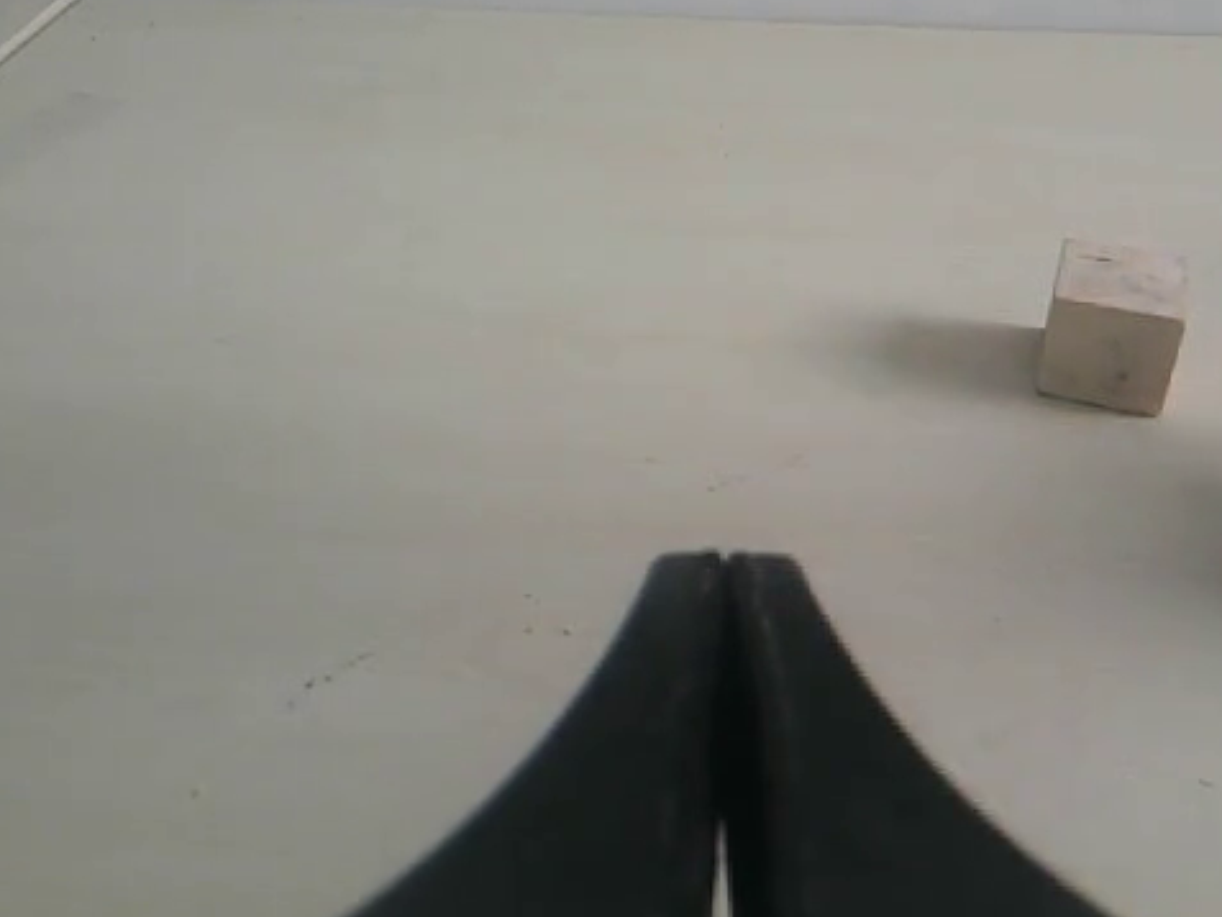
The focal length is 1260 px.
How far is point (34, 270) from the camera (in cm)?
46.7
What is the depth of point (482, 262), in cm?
47.6
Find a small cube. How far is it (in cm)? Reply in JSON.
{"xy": [1113, 341], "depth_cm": 39.8}
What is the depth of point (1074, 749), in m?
0.31
